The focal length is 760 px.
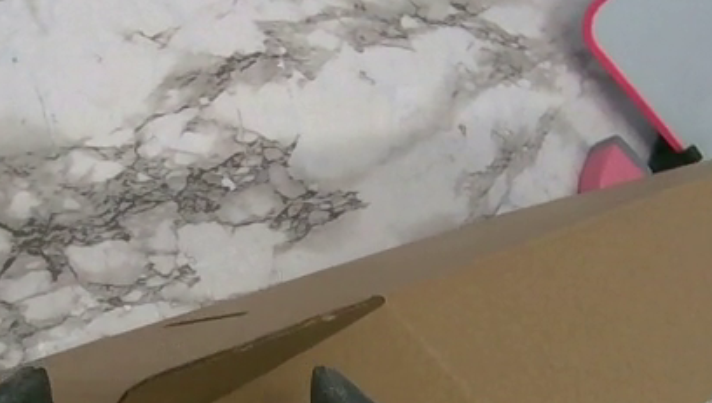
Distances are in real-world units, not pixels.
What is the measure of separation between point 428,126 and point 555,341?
323mm

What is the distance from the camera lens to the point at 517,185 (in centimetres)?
54.4

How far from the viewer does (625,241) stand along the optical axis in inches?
9.31

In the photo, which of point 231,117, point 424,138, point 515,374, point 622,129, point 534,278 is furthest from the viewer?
point 622,129

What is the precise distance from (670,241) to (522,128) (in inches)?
12.86

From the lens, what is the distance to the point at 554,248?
0.730 ft

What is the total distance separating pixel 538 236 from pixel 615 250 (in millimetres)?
22

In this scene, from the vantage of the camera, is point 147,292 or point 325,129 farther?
point 325,129

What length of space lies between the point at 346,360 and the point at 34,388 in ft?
0.256

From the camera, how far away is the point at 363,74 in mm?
490

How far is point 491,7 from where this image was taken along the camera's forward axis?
581 mm

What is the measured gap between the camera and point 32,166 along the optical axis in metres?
0.344

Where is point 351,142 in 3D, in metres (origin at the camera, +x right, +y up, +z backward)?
(-0.004, 0.035, -0.467)

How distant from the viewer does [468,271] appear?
20.5cm

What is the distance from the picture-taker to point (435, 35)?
1.764 ft

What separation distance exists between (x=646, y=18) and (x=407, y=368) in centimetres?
48.9

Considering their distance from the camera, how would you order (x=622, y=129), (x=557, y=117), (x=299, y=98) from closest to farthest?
(x=299, y=98), (x=557, y=117), (x=622, y=129)

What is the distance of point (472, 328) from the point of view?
7.48 inches

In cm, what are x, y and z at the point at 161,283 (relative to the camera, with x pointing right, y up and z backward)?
(-9.7, -4.0, -36.7)

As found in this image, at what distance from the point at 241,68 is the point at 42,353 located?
0.197m

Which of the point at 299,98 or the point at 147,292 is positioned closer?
the point at 147,292

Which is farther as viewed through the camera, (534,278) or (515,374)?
(534,278)

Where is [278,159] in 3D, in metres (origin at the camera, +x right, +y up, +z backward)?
(-0.045, 0.023, -0.432)
